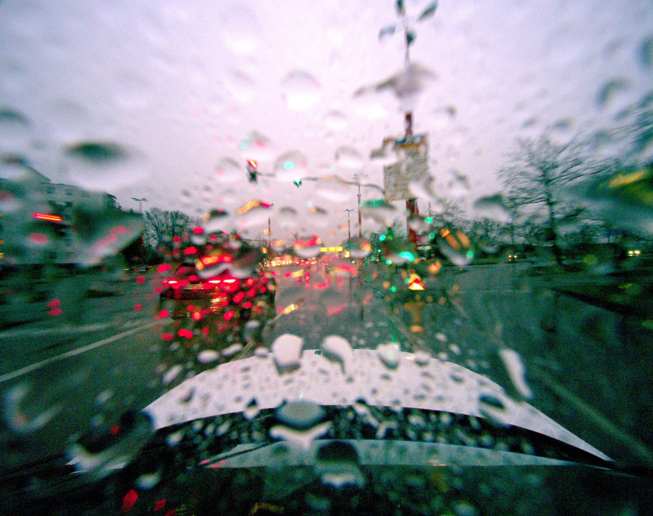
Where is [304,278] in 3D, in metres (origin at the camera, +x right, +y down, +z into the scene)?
(-3.48, 2.76, 31.92)

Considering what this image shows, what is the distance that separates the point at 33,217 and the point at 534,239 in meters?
82.4

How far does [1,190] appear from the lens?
162 feet

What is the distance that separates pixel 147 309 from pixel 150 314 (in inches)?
4.7

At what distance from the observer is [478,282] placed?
8667mm

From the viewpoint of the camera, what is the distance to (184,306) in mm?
4871

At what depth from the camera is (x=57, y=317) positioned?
705cm

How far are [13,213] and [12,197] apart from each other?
10.1ft

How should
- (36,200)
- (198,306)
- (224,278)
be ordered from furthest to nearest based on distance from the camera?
1. (36,200)
2. (224,278)
3. (198,306)

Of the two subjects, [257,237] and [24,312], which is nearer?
[24,312]

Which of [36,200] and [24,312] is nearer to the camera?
[24,312]

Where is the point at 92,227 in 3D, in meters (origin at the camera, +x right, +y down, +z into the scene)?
(-55.06, -6.58, 56.41)

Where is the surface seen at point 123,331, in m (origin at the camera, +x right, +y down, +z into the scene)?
(-3.91, 1.39, 4.61)

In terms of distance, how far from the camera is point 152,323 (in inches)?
195

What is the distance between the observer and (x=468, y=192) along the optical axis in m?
10.4

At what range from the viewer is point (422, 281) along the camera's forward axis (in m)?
9.38

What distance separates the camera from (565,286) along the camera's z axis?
1079 cm

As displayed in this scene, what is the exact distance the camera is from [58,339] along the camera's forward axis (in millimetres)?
4992

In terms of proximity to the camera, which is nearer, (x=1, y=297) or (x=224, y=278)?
(x=224, y=278)

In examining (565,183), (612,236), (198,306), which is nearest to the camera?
(198,306)

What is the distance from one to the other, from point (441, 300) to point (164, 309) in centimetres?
849

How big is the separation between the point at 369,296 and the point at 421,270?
2.27m

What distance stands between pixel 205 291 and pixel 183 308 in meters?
0.68
